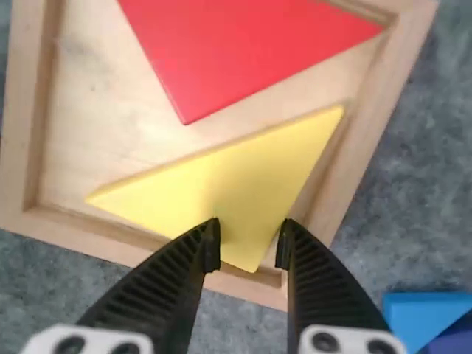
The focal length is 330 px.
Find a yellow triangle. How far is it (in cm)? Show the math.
Location: (236, 185)
Edge pixels: (212, 148), (255, 271)
Size in the image = sqrt((255 - 212)^2 + (271 - 148)^2) = 130 px
Physical size: about 5.2 cm
Distance from the camera = focal length * physical size / size in the image = 330 * 5.2 / 130 = 13.2 cm
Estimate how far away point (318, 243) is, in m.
0.108
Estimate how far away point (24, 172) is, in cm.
12.5
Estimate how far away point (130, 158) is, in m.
0.123
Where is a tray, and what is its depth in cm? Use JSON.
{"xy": [18, 110], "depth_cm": 11.9}
